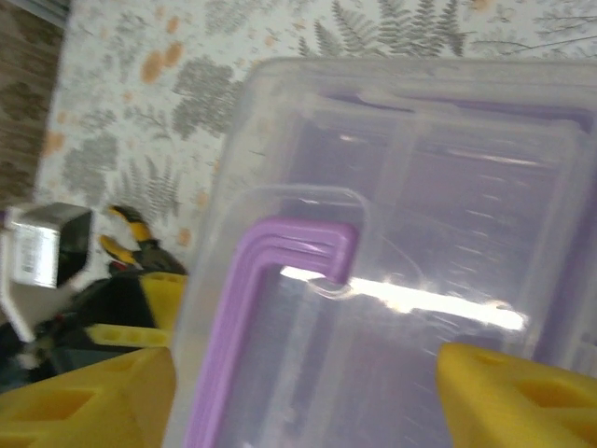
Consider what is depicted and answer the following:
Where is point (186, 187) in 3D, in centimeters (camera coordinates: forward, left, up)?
(36.9, 11.7, 3.7)

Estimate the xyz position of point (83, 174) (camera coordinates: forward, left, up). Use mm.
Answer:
(501, 302, 69)

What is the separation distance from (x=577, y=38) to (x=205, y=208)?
0.30 m

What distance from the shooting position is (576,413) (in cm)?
5.9

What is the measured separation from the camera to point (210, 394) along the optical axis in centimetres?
16.4

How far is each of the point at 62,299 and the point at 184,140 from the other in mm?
200

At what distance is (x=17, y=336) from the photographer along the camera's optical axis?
0.717 ft

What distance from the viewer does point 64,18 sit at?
2.144 feet

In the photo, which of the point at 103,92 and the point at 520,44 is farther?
the point at 103,92

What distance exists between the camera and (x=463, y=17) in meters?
0.23

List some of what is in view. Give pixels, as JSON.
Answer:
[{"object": "purple handle", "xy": [247, 308]}]

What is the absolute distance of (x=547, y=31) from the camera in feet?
0.67

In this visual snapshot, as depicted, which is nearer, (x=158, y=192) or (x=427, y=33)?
(x=427, y=33)

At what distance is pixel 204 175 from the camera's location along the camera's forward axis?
356mm

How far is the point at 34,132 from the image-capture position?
2.147 feet

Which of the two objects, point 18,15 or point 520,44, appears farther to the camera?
point 18,15

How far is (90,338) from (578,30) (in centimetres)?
31.3

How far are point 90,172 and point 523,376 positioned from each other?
544mm
